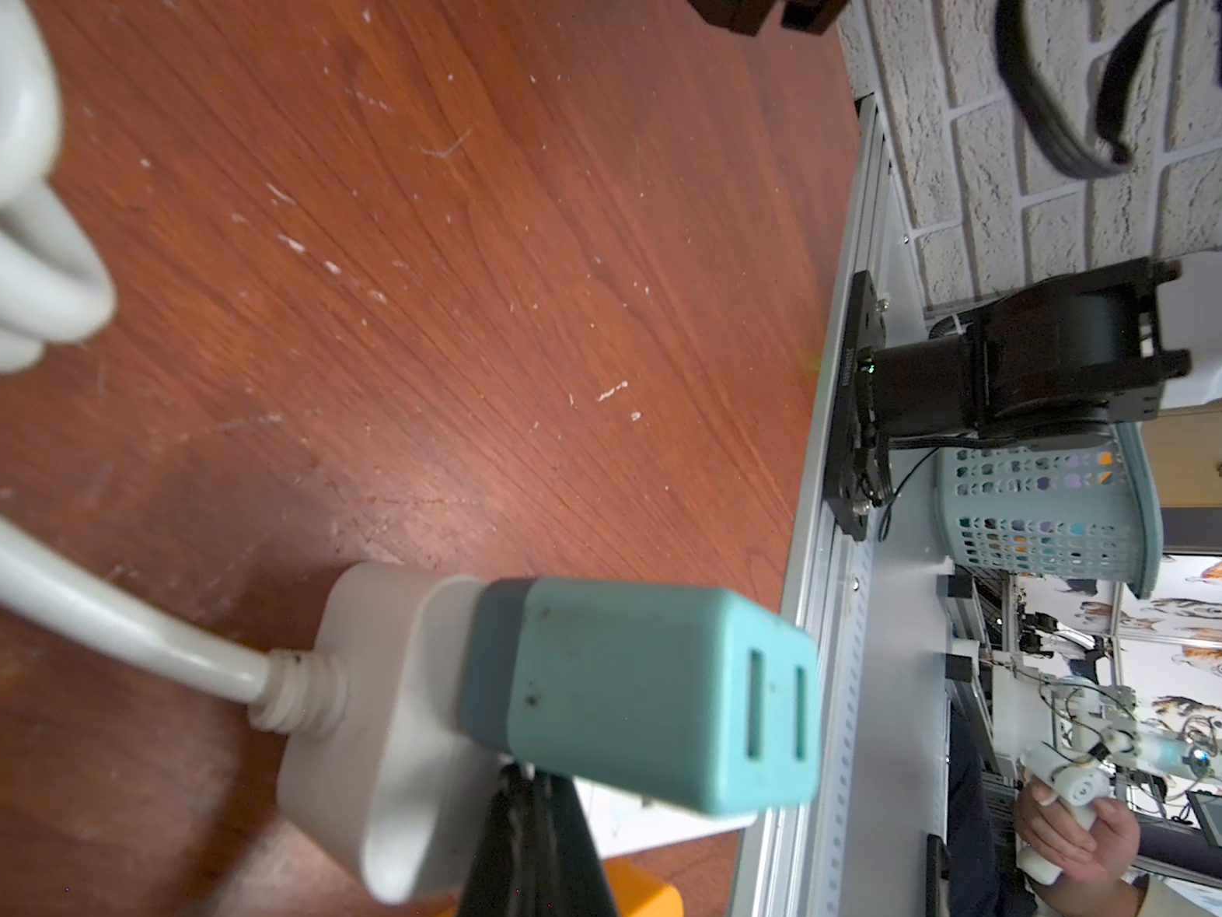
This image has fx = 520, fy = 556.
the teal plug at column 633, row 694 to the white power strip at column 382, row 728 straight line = 4 centimeters
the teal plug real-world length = 6 centimeters
